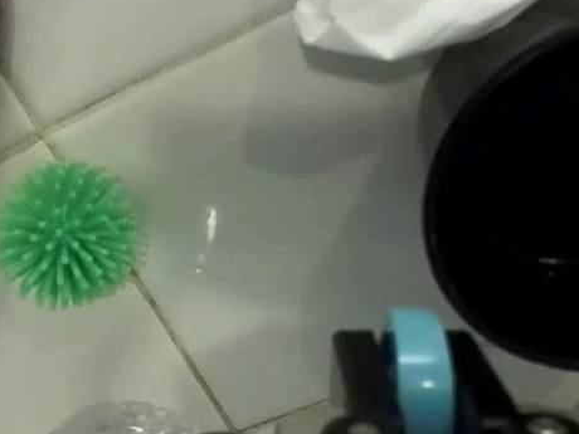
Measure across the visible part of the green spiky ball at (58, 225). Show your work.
True size ≈ 3.8 cm
Edges: (18, 181), (116, 288)
Size in the image = sqrt((116 - 18)^2 + (288 - 181)^2) = 145 px
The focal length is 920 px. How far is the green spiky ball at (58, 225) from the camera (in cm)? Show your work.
Distance = focal length * true size / size in the image = 920 * 3.8 / 145 = 24.1 cm
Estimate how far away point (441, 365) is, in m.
0.152
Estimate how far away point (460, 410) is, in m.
0.146
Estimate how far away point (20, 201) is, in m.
0.238
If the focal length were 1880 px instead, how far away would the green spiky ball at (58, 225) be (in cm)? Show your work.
Distance = focal length * true size / size in the image = 1880 * 3.8 / 145 = 49.3 cm
